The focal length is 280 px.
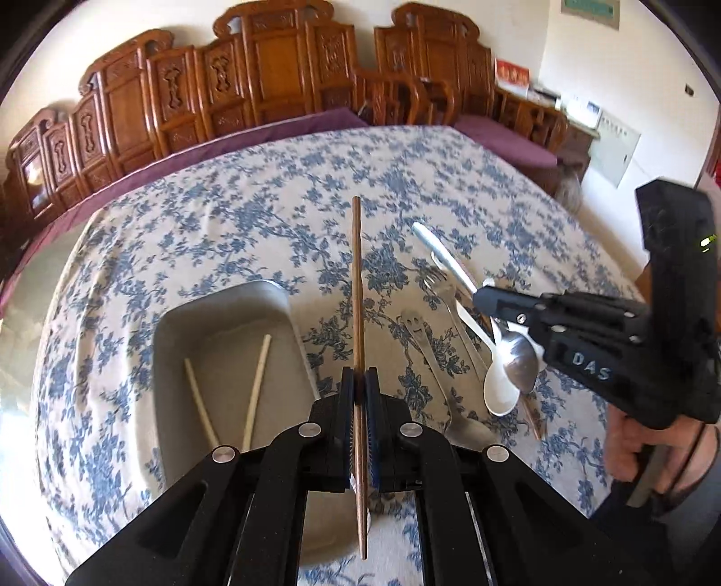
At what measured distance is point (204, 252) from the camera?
12.20 inches

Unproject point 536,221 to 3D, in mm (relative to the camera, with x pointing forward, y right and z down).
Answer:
(380, 296, -143)

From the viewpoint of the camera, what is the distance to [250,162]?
471mm

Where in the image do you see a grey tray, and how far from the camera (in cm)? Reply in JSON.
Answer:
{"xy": [271, 298], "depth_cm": 22.8}

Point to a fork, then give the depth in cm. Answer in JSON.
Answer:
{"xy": [440, 280], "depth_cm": 29.2}

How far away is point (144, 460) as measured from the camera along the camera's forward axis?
0.16 metres

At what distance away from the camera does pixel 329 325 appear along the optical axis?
257 mm

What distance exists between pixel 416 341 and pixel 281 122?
1.12 meters

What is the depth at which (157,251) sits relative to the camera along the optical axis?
32.0 centimetres

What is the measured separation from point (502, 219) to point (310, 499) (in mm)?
429

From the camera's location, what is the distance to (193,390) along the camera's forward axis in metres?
0.20

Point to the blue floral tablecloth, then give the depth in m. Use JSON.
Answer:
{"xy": [225, 235], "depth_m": 0.333}

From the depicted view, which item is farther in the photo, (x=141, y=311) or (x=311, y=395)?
(x=141, y=311)

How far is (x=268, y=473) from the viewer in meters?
0.06

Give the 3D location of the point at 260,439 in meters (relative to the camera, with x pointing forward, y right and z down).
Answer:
(0.191, -0.078, 0.104)

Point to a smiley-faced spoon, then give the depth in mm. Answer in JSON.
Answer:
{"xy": [415, 327], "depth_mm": 256}

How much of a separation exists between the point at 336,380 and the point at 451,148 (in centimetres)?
56.7

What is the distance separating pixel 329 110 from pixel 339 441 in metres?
1.32

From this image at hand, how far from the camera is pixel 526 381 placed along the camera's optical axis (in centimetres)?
14.7

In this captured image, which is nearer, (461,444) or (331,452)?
(331,452)

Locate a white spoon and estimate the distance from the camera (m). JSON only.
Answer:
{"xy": [498, 392], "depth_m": 0.196}

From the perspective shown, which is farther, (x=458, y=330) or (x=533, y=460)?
(x=458, y=330)

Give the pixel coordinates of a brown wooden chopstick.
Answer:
[357,271]
